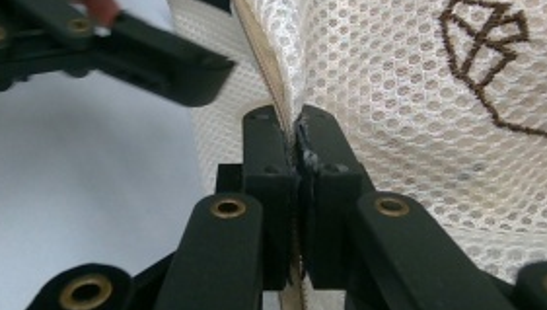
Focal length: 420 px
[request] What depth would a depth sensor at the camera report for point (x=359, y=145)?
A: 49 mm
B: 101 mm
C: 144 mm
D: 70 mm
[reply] C
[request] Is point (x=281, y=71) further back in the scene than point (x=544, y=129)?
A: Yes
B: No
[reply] B
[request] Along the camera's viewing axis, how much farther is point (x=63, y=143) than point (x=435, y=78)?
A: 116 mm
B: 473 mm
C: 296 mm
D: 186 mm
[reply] A
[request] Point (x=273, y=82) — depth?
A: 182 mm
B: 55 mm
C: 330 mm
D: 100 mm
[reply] D
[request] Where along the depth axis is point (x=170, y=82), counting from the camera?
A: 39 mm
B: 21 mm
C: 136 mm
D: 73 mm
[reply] C
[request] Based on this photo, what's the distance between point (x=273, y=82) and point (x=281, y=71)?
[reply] 3 mm
